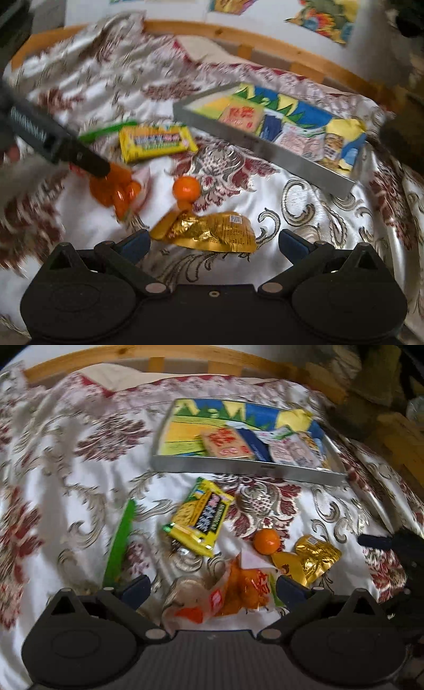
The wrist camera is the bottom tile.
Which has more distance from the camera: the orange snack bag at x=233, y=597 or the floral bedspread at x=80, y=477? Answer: floral bedspread
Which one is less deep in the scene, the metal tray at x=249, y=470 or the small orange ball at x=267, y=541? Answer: small orange ball
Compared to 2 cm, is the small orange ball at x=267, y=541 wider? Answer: Yes
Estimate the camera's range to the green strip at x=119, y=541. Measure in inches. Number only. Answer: 7.7
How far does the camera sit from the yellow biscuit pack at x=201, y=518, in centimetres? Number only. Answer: 21.9
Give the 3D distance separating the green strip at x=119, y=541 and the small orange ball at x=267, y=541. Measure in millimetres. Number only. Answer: 175
